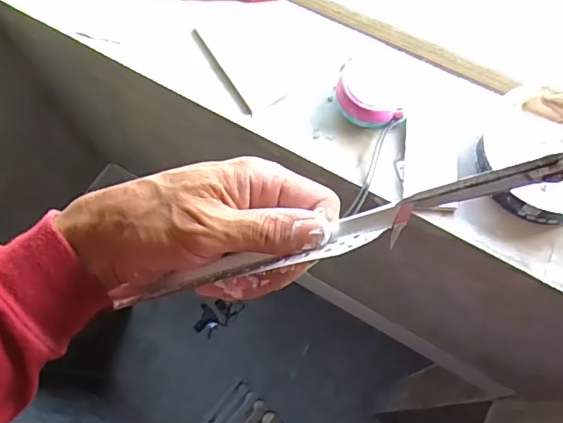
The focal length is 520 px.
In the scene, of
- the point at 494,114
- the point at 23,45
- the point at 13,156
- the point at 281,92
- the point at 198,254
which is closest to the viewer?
the point at 198,254

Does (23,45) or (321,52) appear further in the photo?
(23,45)

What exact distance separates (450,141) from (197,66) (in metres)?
0.314

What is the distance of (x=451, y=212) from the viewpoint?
54.5 centimetres

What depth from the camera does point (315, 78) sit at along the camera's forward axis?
2.048 ft

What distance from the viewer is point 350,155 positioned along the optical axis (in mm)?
581

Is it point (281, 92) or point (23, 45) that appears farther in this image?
point (23, 45)

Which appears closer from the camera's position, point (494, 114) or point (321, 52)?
point (494, 114)

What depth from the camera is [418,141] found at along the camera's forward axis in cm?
57.3

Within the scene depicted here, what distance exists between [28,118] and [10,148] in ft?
0.204

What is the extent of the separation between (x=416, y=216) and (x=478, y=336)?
0.357 metres

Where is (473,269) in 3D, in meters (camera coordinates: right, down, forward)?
(0.224, 0.067, 0.592)

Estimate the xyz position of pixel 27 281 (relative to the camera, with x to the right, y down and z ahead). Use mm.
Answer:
(-124, 34, 257)

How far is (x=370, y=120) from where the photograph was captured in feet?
1.853

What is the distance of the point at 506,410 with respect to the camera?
3.321ft

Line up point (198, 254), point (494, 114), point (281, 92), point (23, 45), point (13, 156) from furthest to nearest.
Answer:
point (13, 156), point (23, 45), point (281, 92), point (494, 114), point (198, 254)

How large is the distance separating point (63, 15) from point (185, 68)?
19.2 cm

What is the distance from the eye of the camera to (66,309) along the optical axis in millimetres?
268

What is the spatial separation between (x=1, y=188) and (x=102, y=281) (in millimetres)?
801

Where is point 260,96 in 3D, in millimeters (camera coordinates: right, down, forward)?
(-24, -137, 618)

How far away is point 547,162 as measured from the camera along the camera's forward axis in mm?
196

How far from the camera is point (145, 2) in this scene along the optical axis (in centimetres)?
69.0

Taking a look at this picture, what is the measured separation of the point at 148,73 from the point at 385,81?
0.285m
